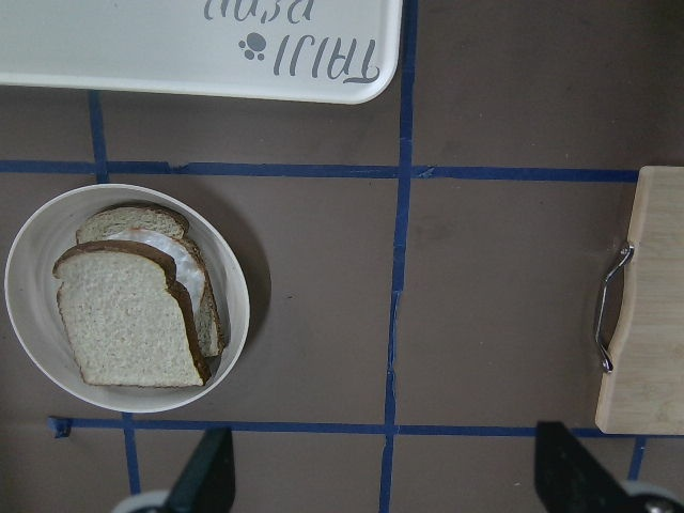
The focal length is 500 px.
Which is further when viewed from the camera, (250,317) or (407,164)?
(250,317)

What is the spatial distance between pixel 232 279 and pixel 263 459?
185 millimetres

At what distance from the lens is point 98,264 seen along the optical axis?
1.199ft

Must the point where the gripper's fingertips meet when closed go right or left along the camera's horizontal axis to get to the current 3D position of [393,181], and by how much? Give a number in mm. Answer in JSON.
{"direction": "right", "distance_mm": 28}

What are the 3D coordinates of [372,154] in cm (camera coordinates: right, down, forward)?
(2.2, -8.1, 39.6)

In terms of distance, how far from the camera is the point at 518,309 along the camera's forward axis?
16.90 inches

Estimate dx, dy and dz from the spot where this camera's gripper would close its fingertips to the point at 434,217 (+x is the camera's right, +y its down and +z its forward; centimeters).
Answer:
(6.2, -9.0, 24.9)

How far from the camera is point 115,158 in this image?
399 mm

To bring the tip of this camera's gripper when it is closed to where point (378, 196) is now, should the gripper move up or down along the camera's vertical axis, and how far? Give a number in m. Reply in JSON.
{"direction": "up", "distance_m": 0.107}

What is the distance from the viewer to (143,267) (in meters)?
0.363

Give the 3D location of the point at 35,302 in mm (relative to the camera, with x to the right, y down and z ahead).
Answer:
(-262, 39, 420)

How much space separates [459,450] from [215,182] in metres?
0.329

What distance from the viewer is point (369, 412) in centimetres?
45.8

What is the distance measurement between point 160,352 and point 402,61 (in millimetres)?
297

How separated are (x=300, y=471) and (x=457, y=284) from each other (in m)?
0.235

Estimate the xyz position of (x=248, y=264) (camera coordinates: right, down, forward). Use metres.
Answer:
(-0.081, 0.007, 0.422)

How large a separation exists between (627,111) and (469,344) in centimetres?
22.6

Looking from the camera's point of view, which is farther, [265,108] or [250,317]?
[250,317]

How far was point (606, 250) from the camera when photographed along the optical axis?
0.415 m

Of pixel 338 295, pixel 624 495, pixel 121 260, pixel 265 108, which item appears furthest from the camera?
pixel 338 295

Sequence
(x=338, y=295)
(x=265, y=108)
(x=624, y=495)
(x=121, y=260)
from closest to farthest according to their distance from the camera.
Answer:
(x=624, y=495)
(x=121, y=260)
(x=265, y=108)
(x=338, y=295)

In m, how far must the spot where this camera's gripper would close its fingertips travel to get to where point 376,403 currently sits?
0.306

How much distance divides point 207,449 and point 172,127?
318mm

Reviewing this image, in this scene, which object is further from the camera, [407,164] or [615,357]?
[615,357]

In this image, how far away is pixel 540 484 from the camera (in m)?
0.142

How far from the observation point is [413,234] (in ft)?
1.355

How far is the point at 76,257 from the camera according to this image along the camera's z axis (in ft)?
1.193
